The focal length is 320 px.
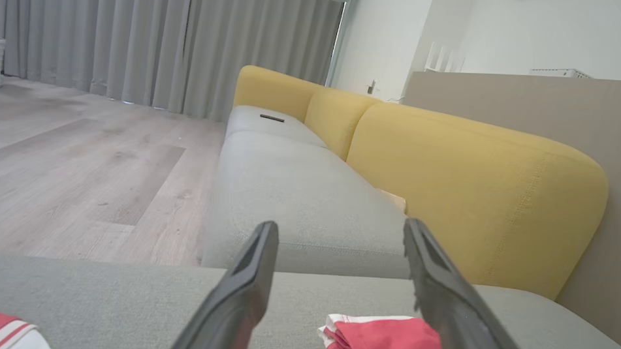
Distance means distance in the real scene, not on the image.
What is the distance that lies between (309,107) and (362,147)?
4.498ft

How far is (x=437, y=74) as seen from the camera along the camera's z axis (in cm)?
164.8

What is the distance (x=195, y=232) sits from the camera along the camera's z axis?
1.236m

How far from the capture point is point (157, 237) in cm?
114.0

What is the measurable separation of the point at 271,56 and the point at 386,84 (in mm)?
1839

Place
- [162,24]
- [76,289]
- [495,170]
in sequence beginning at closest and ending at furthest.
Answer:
1. [76,289]
2. [495,170]
3. [162,24]

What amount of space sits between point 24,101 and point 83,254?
2159 millimetres

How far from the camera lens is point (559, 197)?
670 mm

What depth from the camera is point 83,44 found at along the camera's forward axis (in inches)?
126.69

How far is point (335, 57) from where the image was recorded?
3548 millimetres

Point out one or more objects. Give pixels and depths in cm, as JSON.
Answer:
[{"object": "pale wooden floor", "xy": [51, 168], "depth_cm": 147.3}]

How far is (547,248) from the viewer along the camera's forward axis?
2.311 ft

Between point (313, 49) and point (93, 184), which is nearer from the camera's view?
point (93, 184)

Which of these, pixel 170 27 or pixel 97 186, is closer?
pixel 97 186

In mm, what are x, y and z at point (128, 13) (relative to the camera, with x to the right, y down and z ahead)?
(-1719, -1530, 3255)

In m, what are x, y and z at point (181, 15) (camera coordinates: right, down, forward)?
(-1.258, -1.550, 3.337)

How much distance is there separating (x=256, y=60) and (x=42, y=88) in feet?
6.400

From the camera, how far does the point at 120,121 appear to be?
2.588 meters
